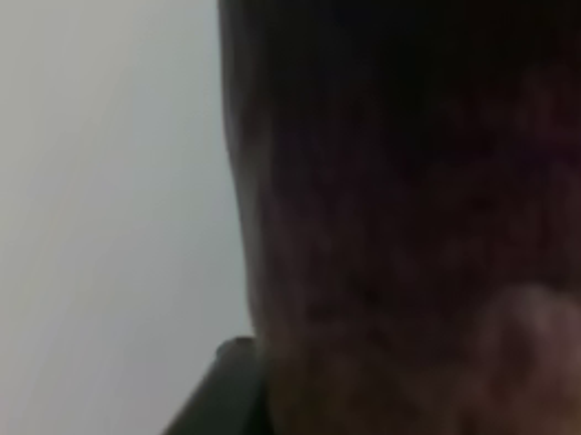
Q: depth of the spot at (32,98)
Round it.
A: 28 centimeters
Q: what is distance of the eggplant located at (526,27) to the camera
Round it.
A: 7 centimeters
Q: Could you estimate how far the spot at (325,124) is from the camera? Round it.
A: 8 centimeters
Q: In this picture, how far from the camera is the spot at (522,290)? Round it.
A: 8 centimeters
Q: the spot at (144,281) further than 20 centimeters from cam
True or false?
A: true
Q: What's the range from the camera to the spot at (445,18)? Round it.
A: 8 centimeters
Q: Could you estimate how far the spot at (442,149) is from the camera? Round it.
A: 8 centimeters
